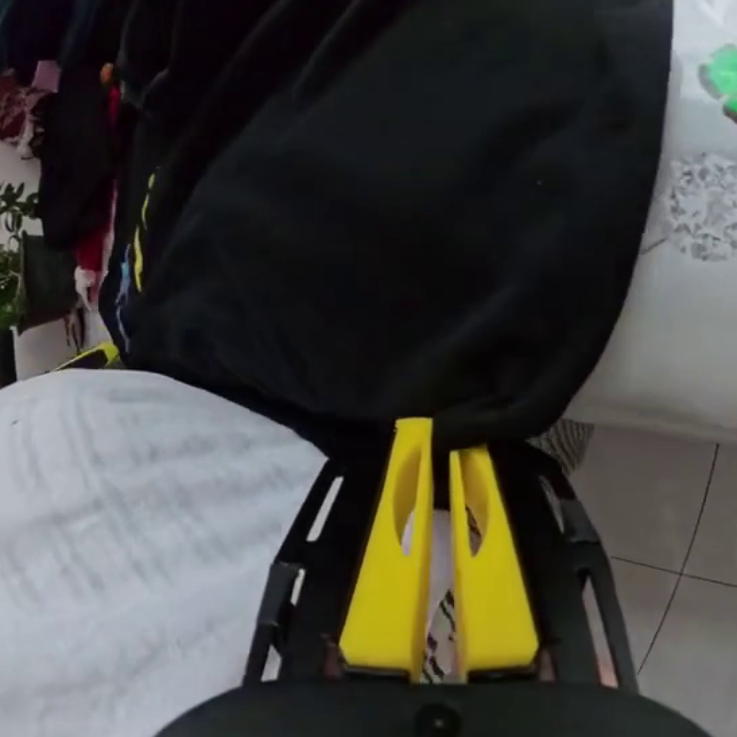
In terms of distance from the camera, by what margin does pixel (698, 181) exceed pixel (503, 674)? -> Pixel (698, 181) is 46 mm farther back.
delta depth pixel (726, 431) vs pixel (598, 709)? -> Estimated 82 mm.
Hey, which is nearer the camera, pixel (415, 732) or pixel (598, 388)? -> pixel (415, 732)
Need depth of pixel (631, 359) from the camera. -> 127 mm from the camera.
